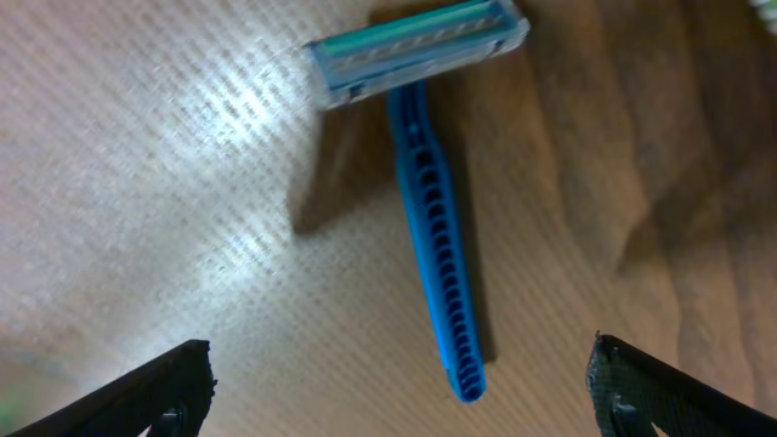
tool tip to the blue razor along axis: 10 millimeters.
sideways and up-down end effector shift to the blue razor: Left by 2 millimeters, up by 66 millimeters.
